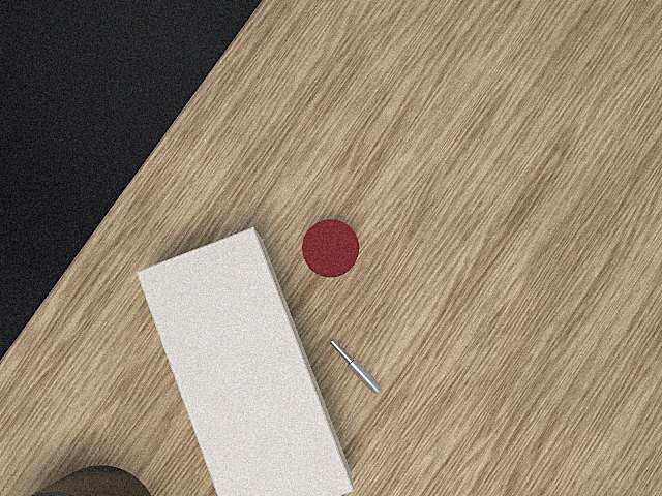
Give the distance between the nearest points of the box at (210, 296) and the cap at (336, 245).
2 cm
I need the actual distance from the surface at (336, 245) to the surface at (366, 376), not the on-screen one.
8 cm
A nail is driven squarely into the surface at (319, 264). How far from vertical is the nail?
1 degree
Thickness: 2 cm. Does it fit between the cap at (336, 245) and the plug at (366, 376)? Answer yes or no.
yes
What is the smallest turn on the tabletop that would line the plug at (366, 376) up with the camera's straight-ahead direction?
44 degrees
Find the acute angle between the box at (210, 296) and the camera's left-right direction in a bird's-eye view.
69 degrees
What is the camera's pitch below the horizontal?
84 degrees
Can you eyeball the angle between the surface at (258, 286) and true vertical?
90 degrees
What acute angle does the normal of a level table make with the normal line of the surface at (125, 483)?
90 degrees
